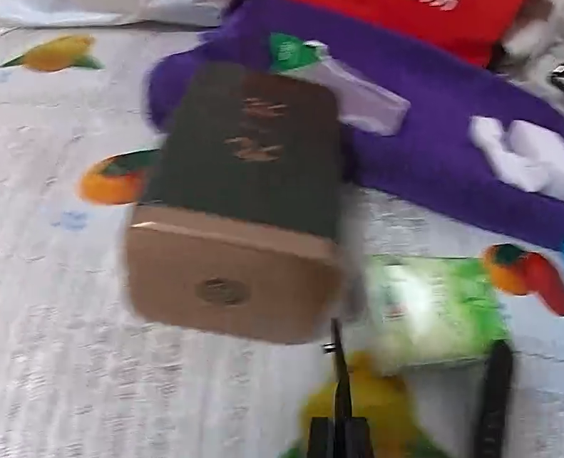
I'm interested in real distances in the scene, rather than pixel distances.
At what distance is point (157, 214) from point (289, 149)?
63mm

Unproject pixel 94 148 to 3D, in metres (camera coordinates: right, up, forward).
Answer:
(-0.112, 0.052, 0.245)

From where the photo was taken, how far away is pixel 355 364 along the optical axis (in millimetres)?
191

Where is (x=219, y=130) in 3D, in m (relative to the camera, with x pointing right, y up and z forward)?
(-0.026, 0.041, 0.178)

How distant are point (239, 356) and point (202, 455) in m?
0.05

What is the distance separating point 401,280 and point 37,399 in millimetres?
168

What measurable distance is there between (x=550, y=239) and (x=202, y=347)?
0.844 feet

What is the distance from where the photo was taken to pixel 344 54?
37.7 cm

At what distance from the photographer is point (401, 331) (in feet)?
0.60

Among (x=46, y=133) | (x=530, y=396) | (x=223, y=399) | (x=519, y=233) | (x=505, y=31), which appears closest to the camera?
(x=223, y=399)

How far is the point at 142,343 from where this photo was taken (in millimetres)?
175

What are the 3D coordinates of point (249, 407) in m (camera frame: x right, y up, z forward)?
(-0.014, -0.071, 0.167)

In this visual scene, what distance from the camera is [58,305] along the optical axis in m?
0.18

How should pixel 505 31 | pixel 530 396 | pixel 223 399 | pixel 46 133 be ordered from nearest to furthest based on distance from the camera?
pixel 223 399
pixel 530 396
pixel 46 133
pixel 505 31

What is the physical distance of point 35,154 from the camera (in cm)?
23.3

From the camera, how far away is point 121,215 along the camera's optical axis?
0.22 metres

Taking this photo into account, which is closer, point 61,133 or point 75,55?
point 61,133

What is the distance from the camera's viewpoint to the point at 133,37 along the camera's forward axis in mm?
336

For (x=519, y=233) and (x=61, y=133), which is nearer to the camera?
(x=61, y=133)

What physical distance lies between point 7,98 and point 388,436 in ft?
1.06

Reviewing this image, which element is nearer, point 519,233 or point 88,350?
point 88,350

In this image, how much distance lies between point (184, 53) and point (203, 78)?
0.06 meters

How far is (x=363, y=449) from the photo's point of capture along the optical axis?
0.09 metres
